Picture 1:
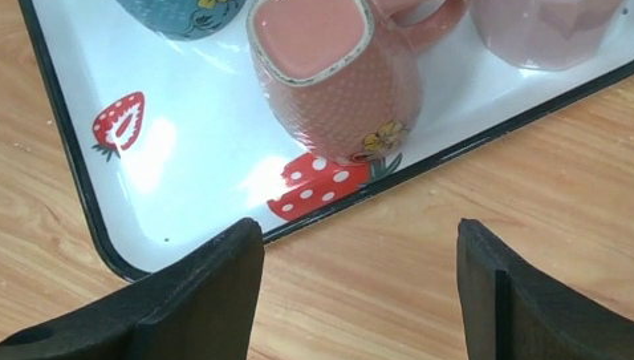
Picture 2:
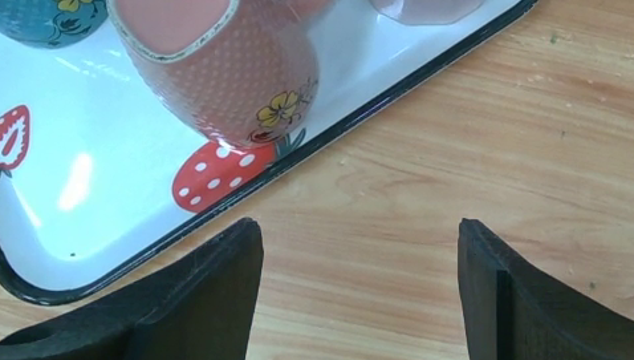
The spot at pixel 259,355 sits 0.311 metres from the camera.
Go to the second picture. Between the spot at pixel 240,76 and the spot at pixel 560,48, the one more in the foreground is the spot at pixel 240,76.
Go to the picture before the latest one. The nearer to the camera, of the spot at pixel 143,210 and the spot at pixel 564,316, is the spot at pixel 564,316.
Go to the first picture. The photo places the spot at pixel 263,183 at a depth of 0.339 metres.
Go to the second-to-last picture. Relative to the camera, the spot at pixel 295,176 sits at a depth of 0.335 metres.
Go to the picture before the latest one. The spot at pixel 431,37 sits 0.305 metres from the camera.
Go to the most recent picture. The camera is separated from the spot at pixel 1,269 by 0.324 metres.
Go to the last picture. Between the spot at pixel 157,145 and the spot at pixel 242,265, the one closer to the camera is the spot at pixel 242,265.
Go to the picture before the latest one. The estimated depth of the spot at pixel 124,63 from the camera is 0.373 metres.
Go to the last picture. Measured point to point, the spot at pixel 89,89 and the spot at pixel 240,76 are 0.141 metres apart.
